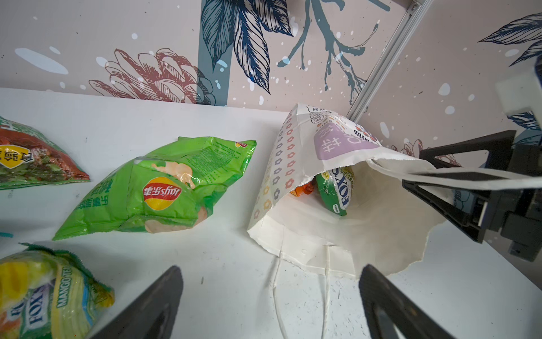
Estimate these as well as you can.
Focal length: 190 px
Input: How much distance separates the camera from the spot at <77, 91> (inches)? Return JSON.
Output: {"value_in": 16.0}
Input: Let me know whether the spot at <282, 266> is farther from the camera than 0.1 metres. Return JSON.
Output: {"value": true}
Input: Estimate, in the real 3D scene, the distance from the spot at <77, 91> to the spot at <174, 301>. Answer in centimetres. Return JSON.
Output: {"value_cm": 52.9}
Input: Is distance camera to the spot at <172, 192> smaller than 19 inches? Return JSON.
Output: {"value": true}
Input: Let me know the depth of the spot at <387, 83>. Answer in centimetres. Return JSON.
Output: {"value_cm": 72.9}
